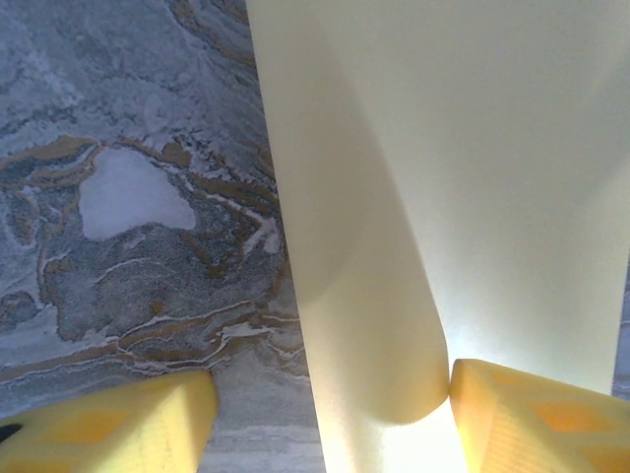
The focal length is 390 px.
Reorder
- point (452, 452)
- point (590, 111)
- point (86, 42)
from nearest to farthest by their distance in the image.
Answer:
point (86, 42), point (590, 111), point (452, 452)

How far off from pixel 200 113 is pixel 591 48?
0.278ft

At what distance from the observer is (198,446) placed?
89 mm

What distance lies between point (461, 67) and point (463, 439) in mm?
82

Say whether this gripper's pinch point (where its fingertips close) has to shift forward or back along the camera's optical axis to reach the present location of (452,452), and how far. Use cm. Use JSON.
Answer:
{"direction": "forward", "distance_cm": 1.8}

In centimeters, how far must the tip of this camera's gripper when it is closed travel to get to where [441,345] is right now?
3.2

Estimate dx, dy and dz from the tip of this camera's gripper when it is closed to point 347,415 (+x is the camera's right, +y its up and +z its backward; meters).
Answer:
(0.006, -0.011, -0.007)

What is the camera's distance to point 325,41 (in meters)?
0.073

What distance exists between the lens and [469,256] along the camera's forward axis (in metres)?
0.094

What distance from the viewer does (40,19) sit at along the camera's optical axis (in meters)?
0.065

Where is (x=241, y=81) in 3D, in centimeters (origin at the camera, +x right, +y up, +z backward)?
(-1.5, 3.0, -7.3)

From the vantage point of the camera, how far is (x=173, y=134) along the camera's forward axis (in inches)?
2.90

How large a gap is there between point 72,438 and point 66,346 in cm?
2.5

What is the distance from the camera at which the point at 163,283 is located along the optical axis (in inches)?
3.22

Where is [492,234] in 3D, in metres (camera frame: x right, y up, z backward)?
(0.042, 0.001, -0.093)

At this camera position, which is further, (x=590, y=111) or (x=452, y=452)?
(x=452, y=452)

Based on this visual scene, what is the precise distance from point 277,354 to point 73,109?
0.215ft

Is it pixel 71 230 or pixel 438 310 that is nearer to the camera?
pixel 71 230

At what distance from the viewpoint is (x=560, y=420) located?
0.070 meters

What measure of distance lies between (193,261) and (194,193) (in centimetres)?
1.5

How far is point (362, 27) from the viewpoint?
7.4 cm

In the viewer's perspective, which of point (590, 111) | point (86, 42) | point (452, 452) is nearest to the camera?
point (86, 42)

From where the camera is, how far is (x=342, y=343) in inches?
3.66

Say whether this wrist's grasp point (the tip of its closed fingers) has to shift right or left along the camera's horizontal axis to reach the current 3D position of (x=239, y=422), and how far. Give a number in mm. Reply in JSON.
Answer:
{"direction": "left", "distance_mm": 21}

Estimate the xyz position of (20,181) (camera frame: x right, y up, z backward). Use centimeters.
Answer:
(-5.6, 1.0, -7.1)

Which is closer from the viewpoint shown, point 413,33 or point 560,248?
point 413,33
